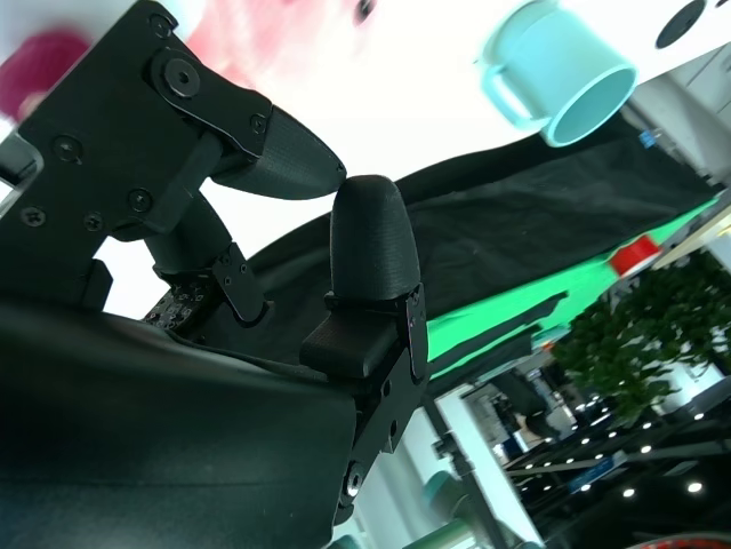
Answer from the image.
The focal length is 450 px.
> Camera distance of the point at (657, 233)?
It's 90.6 cm away.
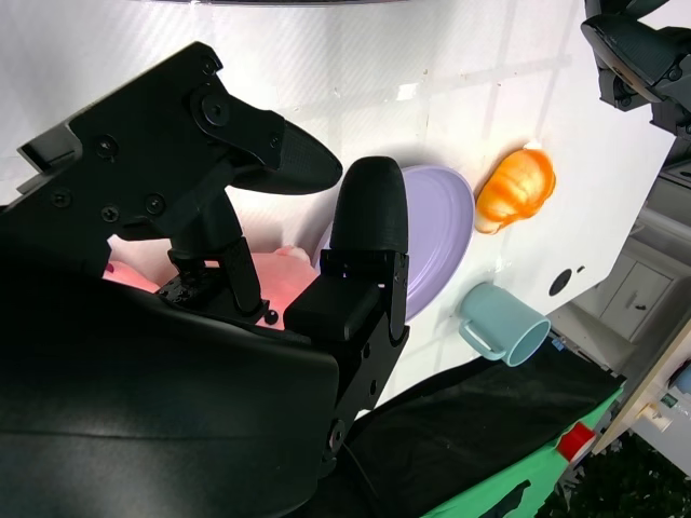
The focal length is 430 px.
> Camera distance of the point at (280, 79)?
It's 28.0 cm away.
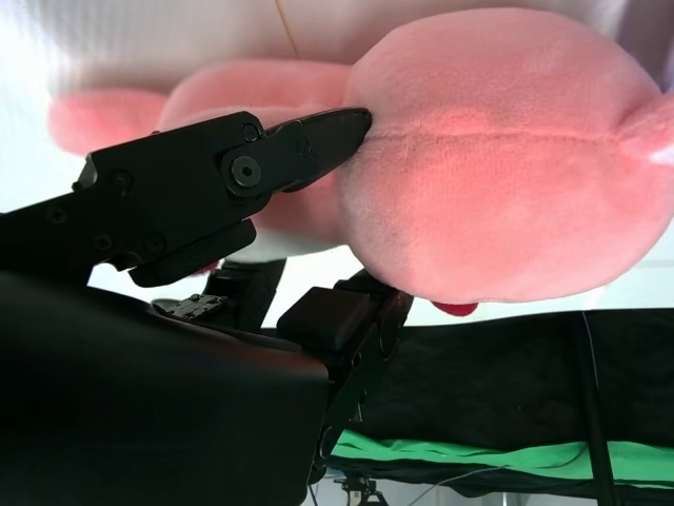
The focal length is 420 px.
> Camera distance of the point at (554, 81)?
It's 10.8 cm away.
